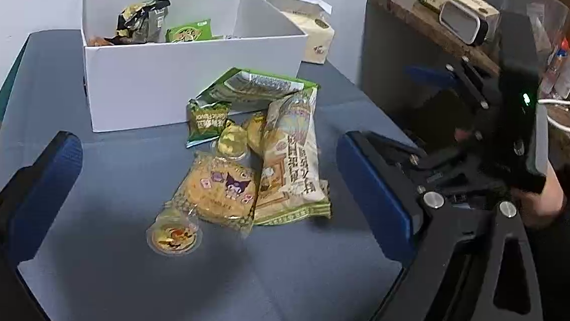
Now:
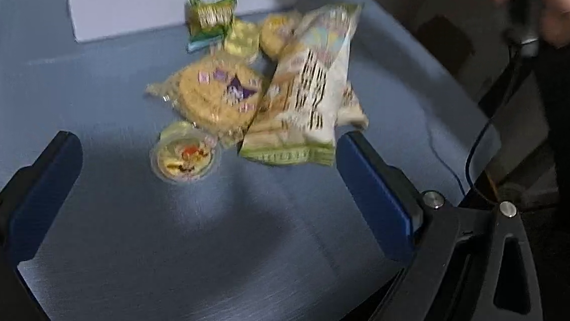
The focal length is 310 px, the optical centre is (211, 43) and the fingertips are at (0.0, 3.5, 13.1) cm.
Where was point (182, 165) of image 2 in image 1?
[170, 242]
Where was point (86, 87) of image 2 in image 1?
[100, 173]
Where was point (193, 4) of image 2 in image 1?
[192, 109]
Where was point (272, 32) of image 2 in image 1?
[256, 129]
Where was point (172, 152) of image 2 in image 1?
[163, 232]
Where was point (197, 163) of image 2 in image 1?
[182, 241]
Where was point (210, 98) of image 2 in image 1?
[218, 200]
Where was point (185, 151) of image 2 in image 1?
[173, 233]
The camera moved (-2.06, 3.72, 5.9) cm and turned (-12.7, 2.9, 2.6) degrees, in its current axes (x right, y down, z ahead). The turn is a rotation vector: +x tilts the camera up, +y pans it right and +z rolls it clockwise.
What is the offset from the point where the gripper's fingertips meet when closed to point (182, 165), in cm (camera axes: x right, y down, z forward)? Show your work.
Match in image 1: (170, 242)
Lens distortion: too large to triangulate
Depth by eye ≈ 19.5 cm
Right of the camera ≈ -2.0 cm
Down from the camera ≈ 8.1 cm
From the fingertips = (right, down, depth) − fingertips = (-2.0, 8.1, 19.5) − (0.0, 3.5, 13.1) = (-2.0, 4.6, 6.4) cm
Between the fingers? no
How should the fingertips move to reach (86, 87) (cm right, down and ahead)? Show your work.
Match in image 1: (100, 173)
Lens distortion: too large to triangulate
Depth by eye ≈ 25.3 cm
Right of the camera ≈ -10.9 cm
Down from the camera ≈ 3.8 cm
From the fingertips = (right, down, depth) − fingertips = (-10.9, 3.8, 25.3) − (0.0, 3.5, 13.1) = (-10.9, 0.3, 12.2) cm
Between the fingers? no
